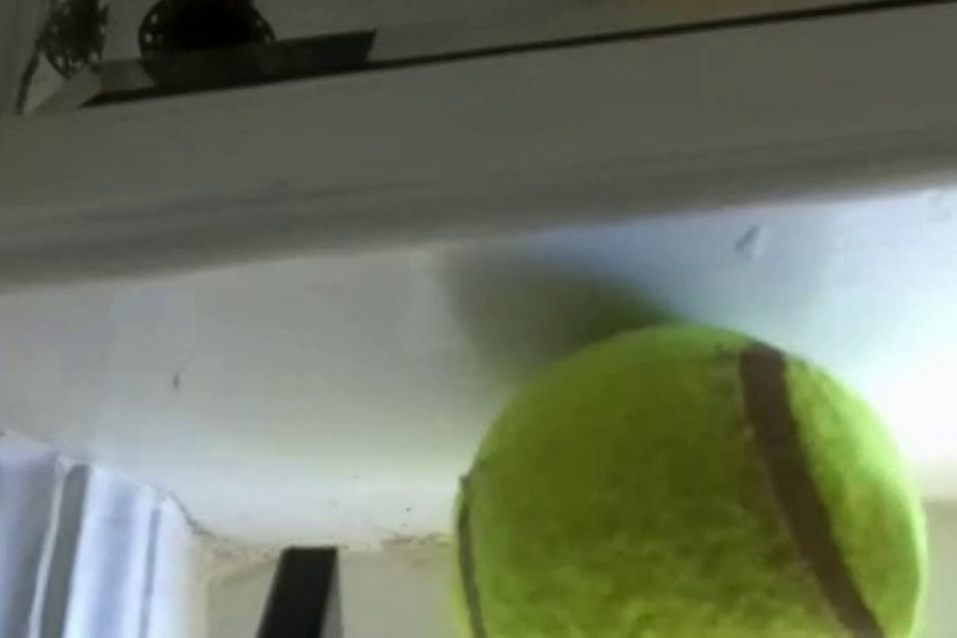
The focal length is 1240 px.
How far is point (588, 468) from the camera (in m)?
0.15
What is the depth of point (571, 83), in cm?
20.4
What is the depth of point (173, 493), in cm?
20.9
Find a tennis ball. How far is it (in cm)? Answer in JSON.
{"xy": [689, 525], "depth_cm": 14.1}
